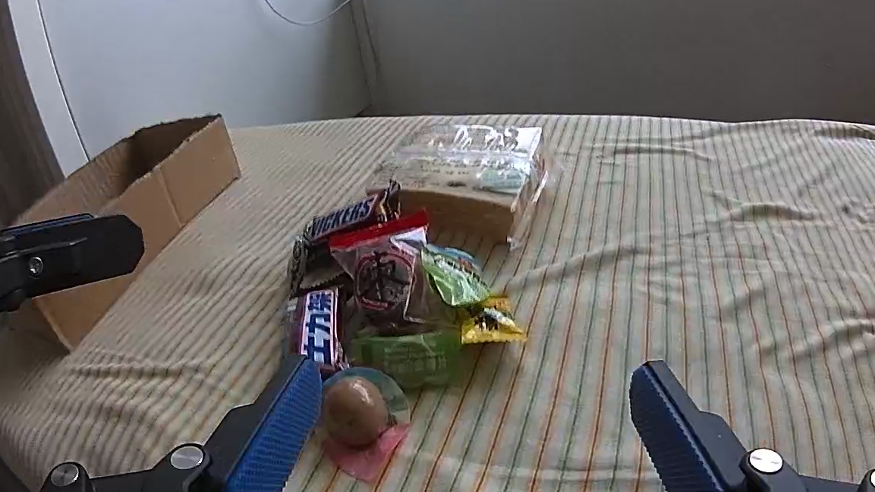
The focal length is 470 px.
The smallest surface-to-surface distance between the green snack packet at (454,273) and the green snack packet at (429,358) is 1.4 centimeters.
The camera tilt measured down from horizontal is 35 deg.
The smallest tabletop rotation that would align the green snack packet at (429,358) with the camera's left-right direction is 0 deg.
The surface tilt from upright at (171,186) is 5 deg.
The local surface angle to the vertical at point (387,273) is 73 deg.
